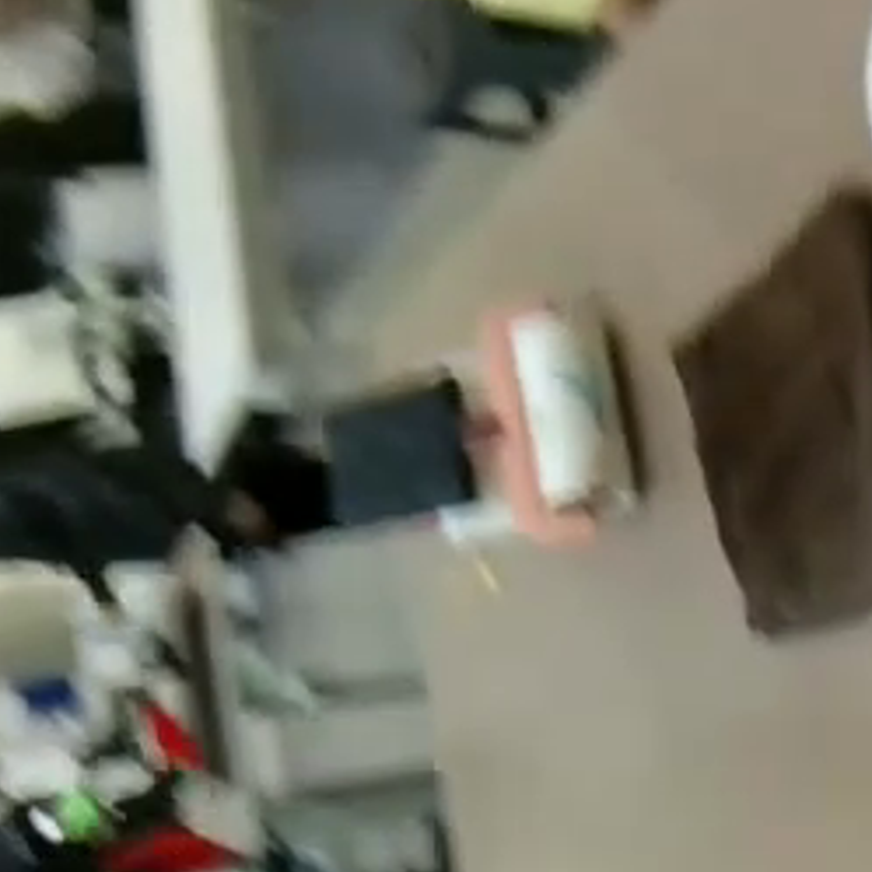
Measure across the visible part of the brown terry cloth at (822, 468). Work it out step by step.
Real span ≈ 16.1 cm
Edges: (775, 260), (856, 615)
Span in pixels = √((856 - 775)² + (615 - 260)²) = 364 px
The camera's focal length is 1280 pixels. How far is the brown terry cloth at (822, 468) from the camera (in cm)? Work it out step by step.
Distance = focal length · real span / span in pixels = 1280 · 16.1 / 364 = 56.6 cm
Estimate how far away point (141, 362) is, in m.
4.966
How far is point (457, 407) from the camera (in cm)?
72.9
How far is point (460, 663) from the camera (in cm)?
104.2
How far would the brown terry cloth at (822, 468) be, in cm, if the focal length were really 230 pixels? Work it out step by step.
Distance = focal length · real span / span in pixels = 230 · 16.1 / 364 = 10.2 cm
